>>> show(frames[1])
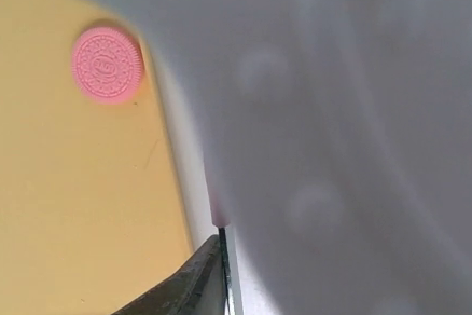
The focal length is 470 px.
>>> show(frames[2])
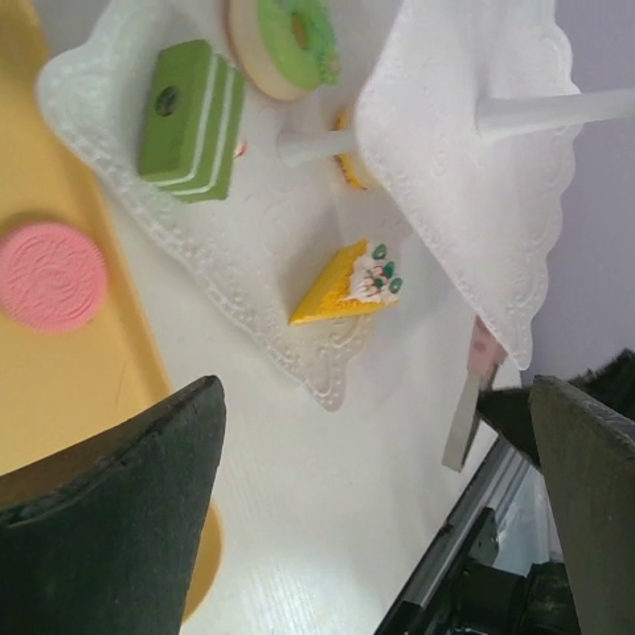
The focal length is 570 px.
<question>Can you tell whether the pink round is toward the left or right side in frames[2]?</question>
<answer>left</answer>
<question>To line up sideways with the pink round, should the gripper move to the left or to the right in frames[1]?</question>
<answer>left</answer>
